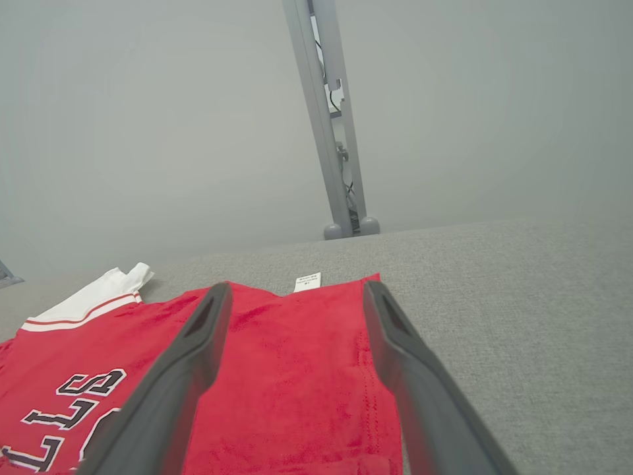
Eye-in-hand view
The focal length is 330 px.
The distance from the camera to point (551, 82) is 49.9 cm.
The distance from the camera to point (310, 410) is 18.5 cm.
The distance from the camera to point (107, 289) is 35.9 cm.
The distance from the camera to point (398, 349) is 8.0 cm.
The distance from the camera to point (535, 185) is 57.1 cm.
